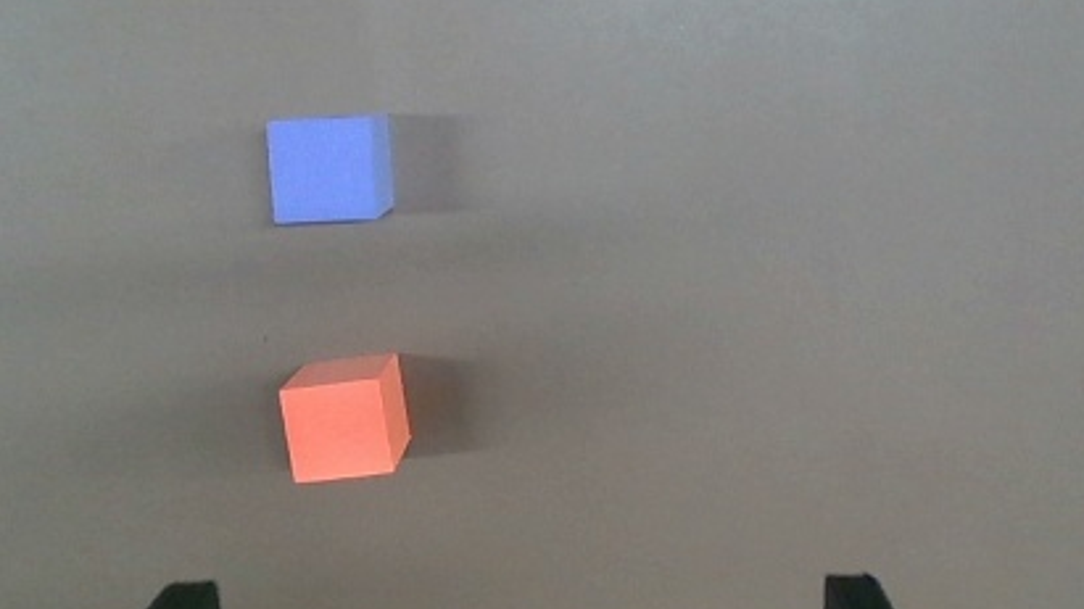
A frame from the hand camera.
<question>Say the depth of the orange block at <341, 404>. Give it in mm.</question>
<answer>619 mm</answer>
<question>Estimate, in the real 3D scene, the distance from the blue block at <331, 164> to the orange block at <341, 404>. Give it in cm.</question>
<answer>14.7 cm</answer>
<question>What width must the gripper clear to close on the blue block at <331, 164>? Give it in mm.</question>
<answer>70 mm</answer>
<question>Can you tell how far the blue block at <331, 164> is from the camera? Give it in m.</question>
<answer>0.594 m</answer>
